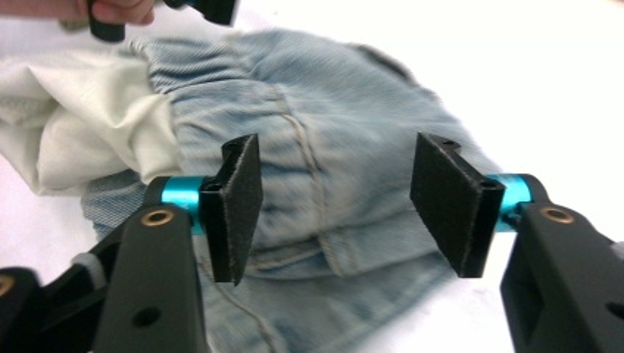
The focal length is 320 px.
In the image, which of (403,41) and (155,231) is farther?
(403,41)

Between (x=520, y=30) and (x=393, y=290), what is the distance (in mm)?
270

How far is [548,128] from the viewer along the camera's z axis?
0.20 metres

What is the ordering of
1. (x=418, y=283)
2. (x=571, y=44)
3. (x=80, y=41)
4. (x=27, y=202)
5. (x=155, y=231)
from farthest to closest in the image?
(x=80, y=41)
(x=571, y=44)
(x=27, y=202)
(x=418, y=283)
(x=155, y=231)

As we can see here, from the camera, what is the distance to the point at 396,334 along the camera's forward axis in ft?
0.45

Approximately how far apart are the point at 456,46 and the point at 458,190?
23.5 centimetres

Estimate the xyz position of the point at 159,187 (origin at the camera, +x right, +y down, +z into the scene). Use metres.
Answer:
(-0.038, 0.003, 0.080)

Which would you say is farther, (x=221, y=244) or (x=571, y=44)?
(x=571, y=44)

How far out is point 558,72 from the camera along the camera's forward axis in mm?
239

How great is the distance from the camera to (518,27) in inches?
11.05

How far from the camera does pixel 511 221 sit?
0.08m

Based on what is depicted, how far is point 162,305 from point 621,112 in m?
0.29

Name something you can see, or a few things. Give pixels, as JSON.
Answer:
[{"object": "denim", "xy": [331, 183]}]

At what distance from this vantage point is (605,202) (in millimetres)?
171

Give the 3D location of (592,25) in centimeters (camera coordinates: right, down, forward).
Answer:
(24.4, -13.1, 27.5)

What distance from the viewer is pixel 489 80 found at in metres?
0.24

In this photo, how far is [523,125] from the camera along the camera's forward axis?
209mm

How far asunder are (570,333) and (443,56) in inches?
10.08
